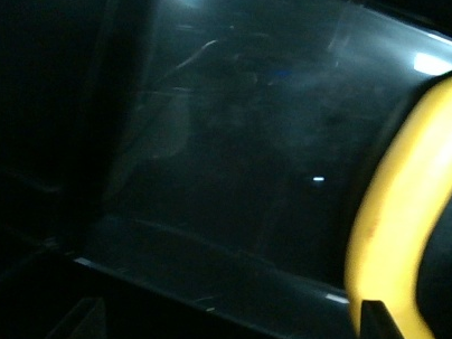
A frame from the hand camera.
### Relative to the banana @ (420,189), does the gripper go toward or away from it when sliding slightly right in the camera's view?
Toward

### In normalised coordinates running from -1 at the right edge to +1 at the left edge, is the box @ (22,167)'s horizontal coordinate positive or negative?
Positive

